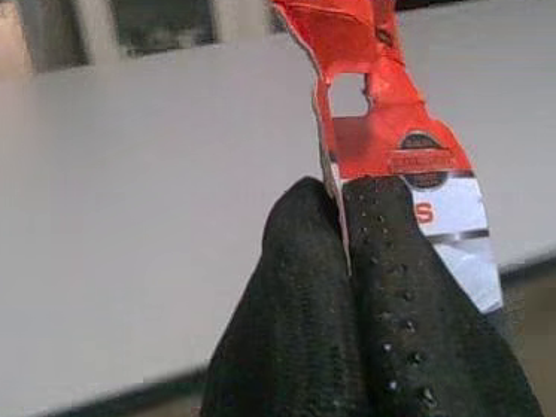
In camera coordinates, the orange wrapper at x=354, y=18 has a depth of 13 centimetres.
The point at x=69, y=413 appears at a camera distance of 29 centimetres.
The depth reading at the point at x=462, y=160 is 12 centimetres.
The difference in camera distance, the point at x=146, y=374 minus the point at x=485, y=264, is 20 centimetres.
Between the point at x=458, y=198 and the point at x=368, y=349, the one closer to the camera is the point at x=368, y=349.
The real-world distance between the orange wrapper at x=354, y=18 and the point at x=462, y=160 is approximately 4 centimetres.
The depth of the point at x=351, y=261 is 8 centimetres.
